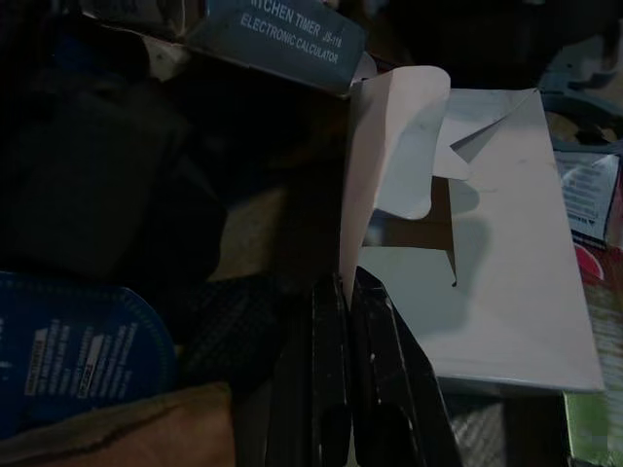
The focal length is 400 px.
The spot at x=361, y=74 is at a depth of 13.9 cm.
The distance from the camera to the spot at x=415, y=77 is 10.2 cm.
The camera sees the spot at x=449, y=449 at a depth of 6.0 cm.
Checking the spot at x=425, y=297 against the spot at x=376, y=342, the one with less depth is the spot at x=376, y=342.
